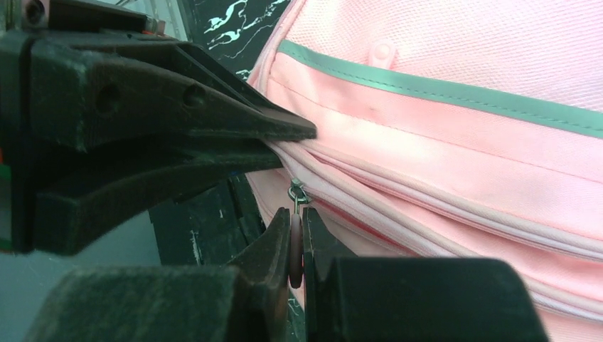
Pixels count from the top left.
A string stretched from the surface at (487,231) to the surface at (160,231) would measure 15 in.
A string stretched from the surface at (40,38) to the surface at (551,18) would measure 8 in.
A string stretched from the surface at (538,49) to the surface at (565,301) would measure 5 in.
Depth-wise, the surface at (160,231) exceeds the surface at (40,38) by 13 in.
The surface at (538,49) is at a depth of 6 in.
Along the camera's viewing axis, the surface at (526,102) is 6 in out.
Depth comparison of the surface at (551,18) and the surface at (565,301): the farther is the surface at (551,18).
